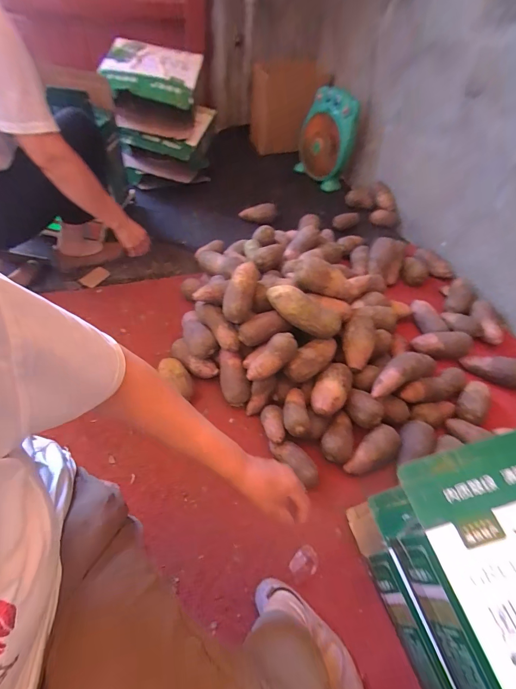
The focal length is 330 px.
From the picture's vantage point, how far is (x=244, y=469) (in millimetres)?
408

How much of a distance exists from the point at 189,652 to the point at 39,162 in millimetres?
912

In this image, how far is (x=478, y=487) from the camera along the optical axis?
47.7cm

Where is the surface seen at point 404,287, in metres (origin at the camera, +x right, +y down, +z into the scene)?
(0.513, -0.194, 1.213)

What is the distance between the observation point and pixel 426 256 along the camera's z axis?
4.066 feet

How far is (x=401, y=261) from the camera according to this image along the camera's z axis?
47.77 inches

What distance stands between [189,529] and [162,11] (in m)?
1.546

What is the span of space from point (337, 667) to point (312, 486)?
30.2 centimetres

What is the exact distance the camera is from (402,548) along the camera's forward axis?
0.511 m

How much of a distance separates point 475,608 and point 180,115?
148.8cm

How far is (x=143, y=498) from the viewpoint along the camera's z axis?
2.326 ft

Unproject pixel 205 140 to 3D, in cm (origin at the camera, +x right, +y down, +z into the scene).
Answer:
(-23.3, -87.1, 147.0)

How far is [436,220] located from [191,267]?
0.911m

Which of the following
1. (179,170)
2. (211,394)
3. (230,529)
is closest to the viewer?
(230,529)

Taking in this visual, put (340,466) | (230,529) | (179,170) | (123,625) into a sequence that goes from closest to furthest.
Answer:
(123,625), (230,529), (340,466), (179,170)

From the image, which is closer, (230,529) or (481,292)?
(230,529)

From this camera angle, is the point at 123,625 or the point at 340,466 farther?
the point at 340,466

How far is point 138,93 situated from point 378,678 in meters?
1.613

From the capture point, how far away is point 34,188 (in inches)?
34.71

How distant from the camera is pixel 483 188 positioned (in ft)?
3.684

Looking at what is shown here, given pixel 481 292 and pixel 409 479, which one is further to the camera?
pixel 481 292

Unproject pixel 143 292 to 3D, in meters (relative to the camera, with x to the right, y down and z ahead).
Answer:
(-0.385, -0.167, 1.095)

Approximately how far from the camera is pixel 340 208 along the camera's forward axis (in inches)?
60.36
